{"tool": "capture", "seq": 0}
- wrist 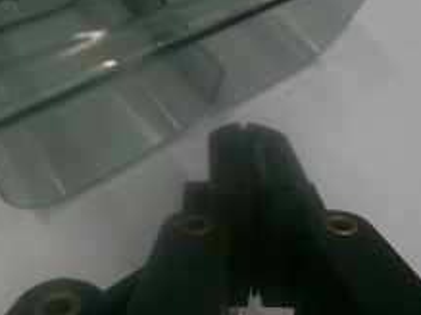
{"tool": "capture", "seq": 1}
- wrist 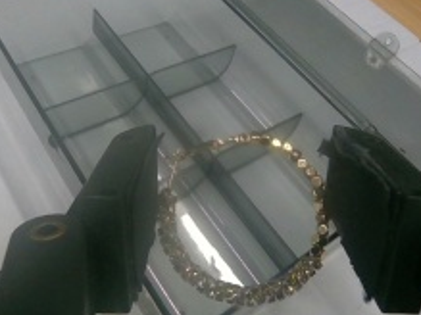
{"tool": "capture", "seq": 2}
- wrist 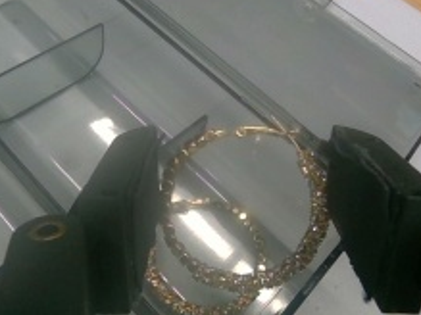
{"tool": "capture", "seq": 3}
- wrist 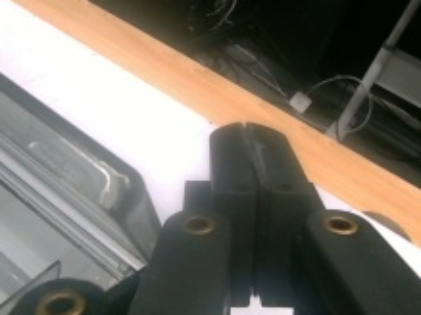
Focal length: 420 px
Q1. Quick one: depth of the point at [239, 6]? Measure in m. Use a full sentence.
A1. The point at [239, 6] appears at a camera distance of 1.842 m.

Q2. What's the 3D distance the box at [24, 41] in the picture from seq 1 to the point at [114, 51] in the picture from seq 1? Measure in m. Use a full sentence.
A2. The straight-line distance between the box at [24, 41] in the picture from seq 1 and the point at [114, 51] in the picture from seq 1 is 0.051 m.

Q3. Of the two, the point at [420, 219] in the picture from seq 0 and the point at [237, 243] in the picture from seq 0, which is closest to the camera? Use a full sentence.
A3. Of the point at [420, 219] in the picture from seq 0 and the point at [237, 243] in the picture from seq 0, the camera is closer to the point at [237, 243] in the picture from seq 0.

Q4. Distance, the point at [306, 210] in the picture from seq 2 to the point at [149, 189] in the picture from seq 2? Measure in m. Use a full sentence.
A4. The vector from the point at [306, 210] in the picture from seq 2 to the point at [149, 189] in the picture from seq 2 has a length of 0.094 m.

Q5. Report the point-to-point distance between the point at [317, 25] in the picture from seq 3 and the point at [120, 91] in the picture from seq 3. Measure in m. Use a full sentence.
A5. The vector from the point at [317, 25] in the picture from seq 3 to the point at [120, 91] in the picture from seq 3 has a length of 1.364 m.

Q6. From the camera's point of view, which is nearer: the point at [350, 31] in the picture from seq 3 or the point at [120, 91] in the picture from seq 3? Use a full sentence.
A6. In the comparison between the point at [350, 31] in the picture from seq 3 and the point at [120, 91] in the picture from seq 3, the closer to the camera is the point at [120, 91] in the picture from seq 3.

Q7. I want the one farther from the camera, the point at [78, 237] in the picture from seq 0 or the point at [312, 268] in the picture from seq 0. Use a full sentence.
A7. When the point at [78, 237] in the picture from seq 0 and the point at [312, 268] in the picture from seq 0 are compared by camera distance, the farther is the point at [78, 237] in the picture from seq 0.

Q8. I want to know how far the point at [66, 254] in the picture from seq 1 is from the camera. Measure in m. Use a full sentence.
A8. The point at [66, 254] in the picture from seq 1 lies at roughly 0.063 m from the camera.

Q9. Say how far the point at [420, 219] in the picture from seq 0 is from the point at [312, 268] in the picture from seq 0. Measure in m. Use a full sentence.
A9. The distance separating the point at [420, 219] in the picture from seq 0 and the point at [312, 268] in the picture from seq 0 is roughly 0.079 m.

